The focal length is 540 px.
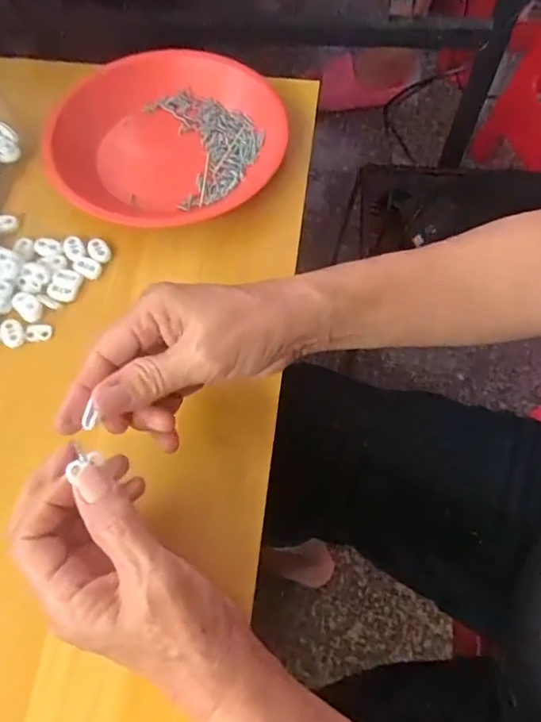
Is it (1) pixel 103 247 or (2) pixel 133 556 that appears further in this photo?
(1) pixel 103 247

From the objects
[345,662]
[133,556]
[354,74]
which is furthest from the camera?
[354,74]

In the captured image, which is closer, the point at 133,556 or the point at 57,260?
the point at 133,556

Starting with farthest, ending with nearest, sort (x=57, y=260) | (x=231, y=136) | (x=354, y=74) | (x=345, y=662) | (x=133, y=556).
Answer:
1. (x=354, y=74)
2. (x=345, y=662)
3. (x=231, y=136)
4. (x=57, y=260)
5. (x=133, y=556)

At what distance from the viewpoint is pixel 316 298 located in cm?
30.3

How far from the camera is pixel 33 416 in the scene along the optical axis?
368mm

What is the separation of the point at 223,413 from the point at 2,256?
0.674 ft

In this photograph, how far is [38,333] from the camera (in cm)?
38.6

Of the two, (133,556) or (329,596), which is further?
(329,596)

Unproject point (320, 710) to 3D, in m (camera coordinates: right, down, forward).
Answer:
(0.025, 0.170, 0.262)

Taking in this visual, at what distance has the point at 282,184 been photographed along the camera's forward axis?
431mm

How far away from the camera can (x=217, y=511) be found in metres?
0.355

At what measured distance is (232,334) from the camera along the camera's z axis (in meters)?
0.284

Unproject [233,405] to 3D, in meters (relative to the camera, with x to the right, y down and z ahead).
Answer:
(-0.025, 0.030, 0.370)

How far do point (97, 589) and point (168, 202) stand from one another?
0.994ft

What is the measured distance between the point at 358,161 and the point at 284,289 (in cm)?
99.7

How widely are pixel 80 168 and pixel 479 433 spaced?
40.6 centimetres

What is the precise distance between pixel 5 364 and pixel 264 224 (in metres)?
0.216

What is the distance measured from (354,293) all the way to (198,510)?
0.570 feet

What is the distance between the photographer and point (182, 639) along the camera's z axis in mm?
239

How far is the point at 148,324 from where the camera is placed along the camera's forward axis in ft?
0.940

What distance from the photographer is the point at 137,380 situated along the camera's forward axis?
0.282 metres

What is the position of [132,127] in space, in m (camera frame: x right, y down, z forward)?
(-0.124, -0.210, 0.483)
